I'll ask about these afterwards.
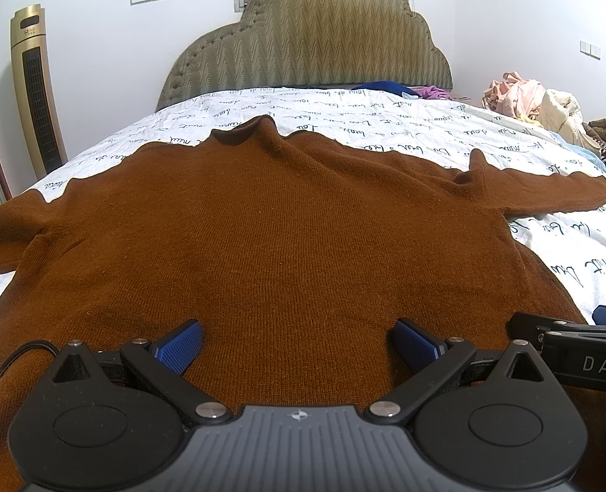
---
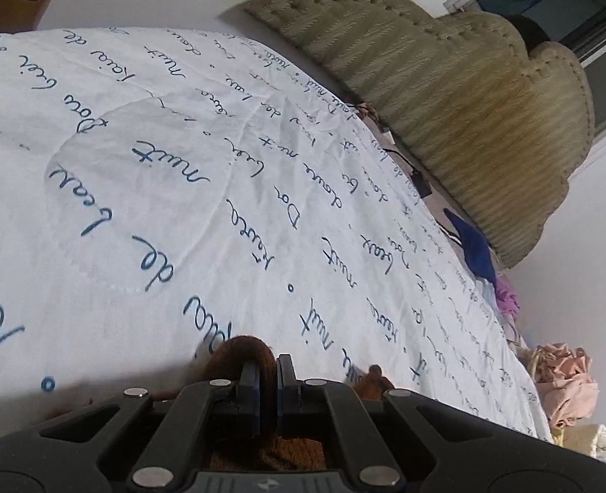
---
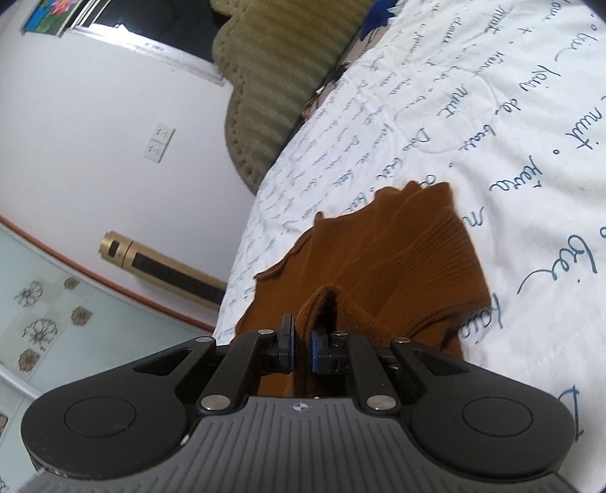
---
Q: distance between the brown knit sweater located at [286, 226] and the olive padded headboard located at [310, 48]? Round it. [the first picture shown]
133 centimeters
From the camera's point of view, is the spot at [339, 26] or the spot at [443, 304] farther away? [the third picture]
the spot at [339, 26]
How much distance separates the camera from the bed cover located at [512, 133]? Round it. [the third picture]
15 centimeters
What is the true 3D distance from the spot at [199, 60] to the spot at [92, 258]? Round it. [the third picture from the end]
110 centimeters
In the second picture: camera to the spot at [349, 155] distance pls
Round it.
42 centimeters
